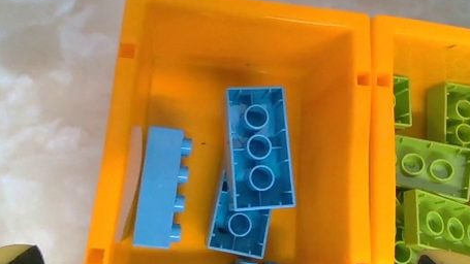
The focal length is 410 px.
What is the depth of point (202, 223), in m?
0.246
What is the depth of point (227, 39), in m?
0.224
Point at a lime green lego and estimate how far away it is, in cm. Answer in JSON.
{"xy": [459, 108], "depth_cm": 26.6}
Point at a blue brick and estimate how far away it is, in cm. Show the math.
Position in the image: (160, 201)
Edges: (155, 248), (170, 129)
Apparent size = sqrt((170 - 155)^2 + (248 - 129)^2) = 120 px
Physical size: about 6.3 cm
Depth = focal length * physical size / apparent size = 410 * 6.3 / 120 = 21.5 cm
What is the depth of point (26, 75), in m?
0.252
